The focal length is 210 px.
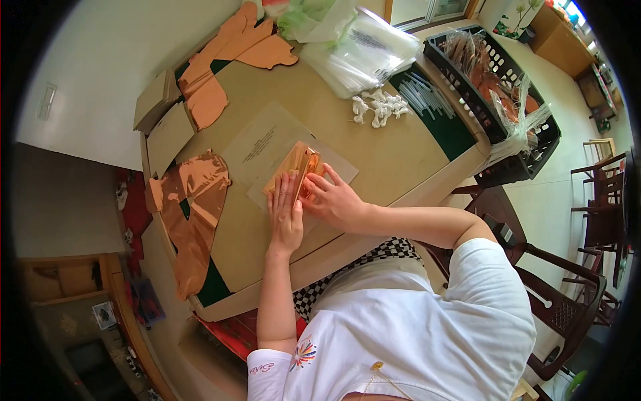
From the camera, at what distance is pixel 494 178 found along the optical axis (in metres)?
0.487

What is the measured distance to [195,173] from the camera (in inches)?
18.09

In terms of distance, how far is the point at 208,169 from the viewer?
454mm

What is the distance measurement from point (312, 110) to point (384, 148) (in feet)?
0.589

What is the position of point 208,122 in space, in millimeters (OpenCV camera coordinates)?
(-324, -209, 471)

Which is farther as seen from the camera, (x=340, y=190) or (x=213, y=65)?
(x=213, y=65)

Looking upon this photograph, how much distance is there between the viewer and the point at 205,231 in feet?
1.468

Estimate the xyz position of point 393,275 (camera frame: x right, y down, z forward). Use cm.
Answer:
(15.3, 17.1, 42.2)

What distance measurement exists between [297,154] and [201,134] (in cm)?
30.2

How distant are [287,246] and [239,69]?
510 millimetres

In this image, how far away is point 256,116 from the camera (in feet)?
1.468

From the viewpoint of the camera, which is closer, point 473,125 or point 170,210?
point 473,125

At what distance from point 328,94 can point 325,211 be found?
268mm

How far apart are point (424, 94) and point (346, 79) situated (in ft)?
0.627

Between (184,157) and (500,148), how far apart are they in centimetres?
85.0

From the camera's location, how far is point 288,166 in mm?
421

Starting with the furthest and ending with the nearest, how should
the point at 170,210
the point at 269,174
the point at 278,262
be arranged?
the point at 170,210, the point at 269,174, the point at 278,262

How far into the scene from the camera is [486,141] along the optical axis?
0.374 m

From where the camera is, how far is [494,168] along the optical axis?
456 mm

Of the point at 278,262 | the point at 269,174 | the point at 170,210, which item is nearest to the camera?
the point at 278,262

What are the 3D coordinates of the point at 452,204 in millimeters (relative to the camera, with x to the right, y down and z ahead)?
(777, 36, 1086)

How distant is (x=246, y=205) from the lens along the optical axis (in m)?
0.438
